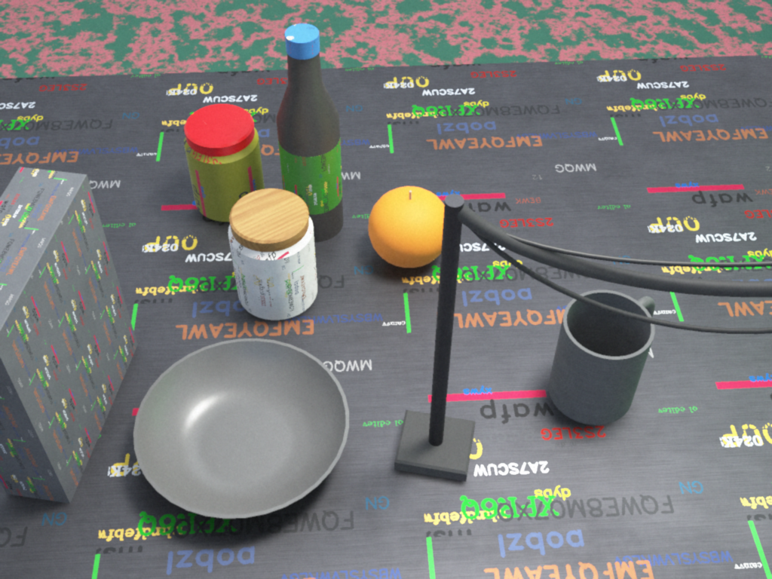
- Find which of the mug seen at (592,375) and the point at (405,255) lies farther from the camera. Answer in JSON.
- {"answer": "point at (405,255)"}
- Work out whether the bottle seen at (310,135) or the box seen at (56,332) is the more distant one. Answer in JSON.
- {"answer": "bottle"}
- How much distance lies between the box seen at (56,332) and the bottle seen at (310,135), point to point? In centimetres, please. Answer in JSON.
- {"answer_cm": 30.1}
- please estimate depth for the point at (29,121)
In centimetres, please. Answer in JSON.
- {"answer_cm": 112.9}
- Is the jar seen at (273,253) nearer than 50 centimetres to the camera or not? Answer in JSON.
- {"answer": false}
